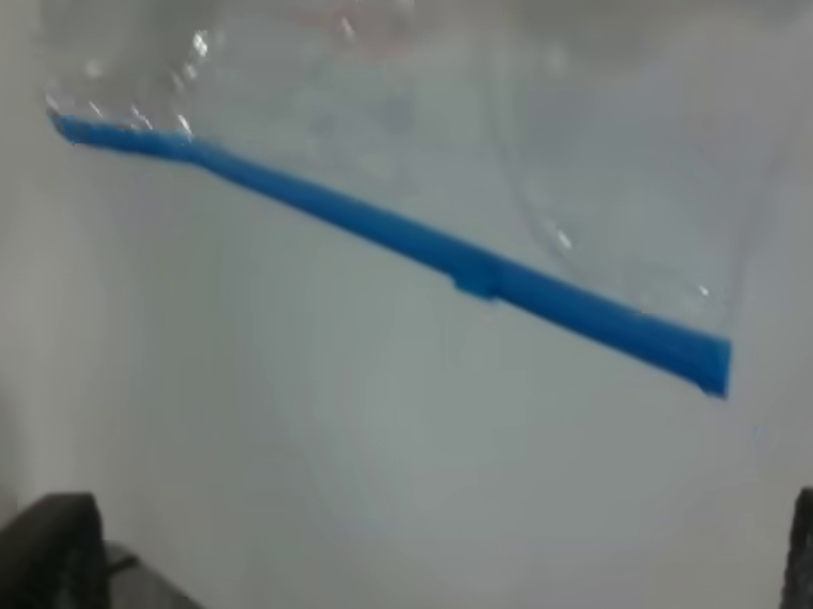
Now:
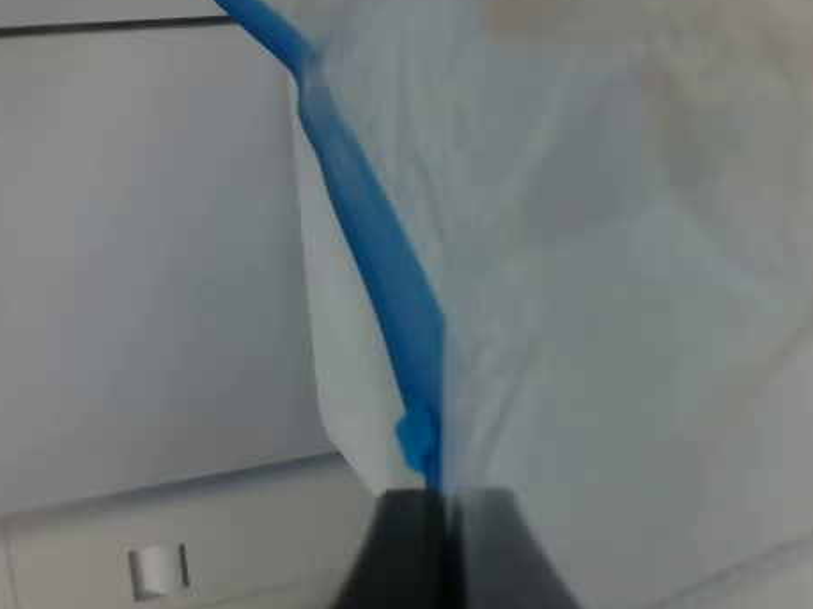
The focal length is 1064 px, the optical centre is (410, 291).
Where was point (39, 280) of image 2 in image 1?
out of view
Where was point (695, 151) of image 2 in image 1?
[280, 79]
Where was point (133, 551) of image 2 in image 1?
out of view
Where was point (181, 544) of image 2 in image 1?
out of view
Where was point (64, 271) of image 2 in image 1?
out of view
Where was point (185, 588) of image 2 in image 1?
out of view
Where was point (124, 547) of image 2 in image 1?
out of view
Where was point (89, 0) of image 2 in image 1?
out of view
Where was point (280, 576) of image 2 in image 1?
out of view
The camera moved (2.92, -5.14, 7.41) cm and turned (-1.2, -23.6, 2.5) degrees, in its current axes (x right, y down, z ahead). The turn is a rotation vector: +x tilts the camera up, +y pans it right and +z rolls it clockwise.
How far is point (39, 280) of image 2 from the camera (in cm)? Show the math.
In image 1: out of view, so can't triangulate
Estimated depth ≈ 79.1 cm
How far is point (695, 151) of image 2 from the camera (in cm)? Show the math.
In image 1: (280, 79)
Lens distortion: small
Without the rotation = (280, 79) rotated by (1.2, 23.6, -2.5) degrees = (718, 44)
Parallax in y = 44 − 151 = -107 px
Pixels from centre = 44 − 291 = -247 px
Depth = (focal length × move down − pixels from centre × move ahead) / parallax = (1064 × (-5.14) − (-247) × 7.41) / (-107) = (-5468.96 − (-1830.27)) / (-107) = -3638.69 / (-107) = 34.0 cm
